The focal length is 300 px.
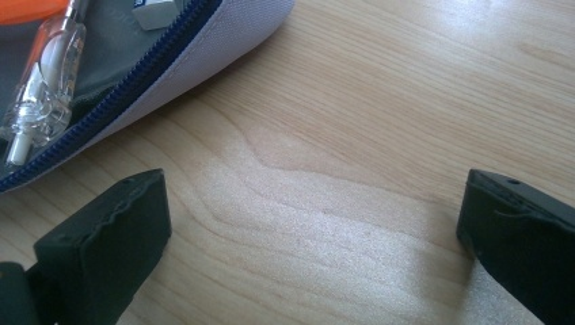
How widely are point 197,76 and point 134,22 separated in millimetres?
54

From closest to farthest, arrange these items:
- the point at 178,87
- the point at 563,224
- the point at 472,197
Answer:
the point at 563,224 < the point at 472,197 < the point at 178,87

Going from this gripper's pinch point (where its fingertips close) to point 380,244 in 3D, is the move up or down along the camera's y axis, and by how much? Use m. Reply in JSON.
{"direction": "down", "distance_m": 0.020}

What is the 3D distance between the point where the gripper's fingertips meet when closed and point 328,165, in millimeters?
10

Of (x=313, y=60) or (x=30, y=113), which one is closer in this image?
(x=30, y=113)

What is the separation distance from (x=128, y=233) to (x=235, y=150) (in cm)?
5.3

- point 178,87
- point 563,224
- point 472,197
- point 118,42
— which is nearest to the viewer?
point 563,224

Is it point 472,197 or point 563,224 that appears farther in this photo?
point 472,197

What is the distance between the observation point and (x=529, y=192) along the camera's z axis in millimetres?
68

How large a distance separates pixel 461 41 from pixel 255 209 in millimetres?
121

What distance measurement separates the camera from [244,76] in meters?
0.12

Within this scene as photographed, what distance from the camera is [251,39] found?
0.375ft

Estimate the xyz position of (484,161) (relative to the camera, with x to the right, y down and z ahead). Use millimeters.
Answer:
(72, 0, 107)

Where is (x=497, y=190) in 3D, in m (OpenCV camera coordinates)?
(0.052, 0.007, 0.072)

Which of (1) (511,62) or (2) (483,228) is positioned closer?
(2) (483,228)

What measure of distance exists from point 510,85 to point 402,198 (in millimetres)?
74

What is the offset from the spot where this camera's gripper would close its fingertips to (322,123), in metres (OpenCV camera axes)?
(0.005, -0.021, 0.002)

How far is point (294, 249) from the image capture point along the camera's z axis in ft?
0.31

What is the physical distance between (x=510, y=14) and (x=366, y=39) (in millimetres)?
74

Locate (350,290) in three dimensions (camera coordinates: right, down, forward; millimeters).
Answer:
(19, 39, 88)

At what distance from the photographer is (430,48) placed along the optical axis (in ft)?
0.43

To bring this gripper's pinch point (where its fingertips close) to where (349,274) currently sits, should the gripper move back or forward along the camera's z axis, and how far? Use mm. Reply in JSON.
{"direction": "back", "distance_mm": 22}

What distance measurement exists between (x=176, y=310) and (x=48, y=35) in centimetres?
10.5

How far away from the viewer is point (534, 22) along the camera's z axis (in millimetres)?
140

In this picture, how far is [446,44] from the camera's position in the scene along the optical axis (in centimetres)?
13.4

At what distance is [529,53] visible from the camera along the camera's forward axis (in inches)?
5.15

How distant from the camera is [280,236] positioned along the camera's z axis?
3.76 inches
